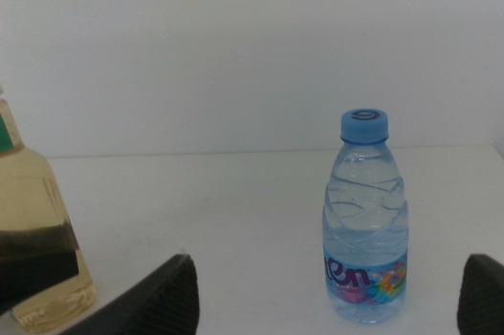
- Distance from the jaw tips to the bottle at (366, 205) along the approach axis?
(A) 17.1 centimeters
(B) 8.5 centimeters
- A
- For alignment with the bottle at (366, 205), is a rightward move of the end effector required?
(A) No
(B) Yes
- B
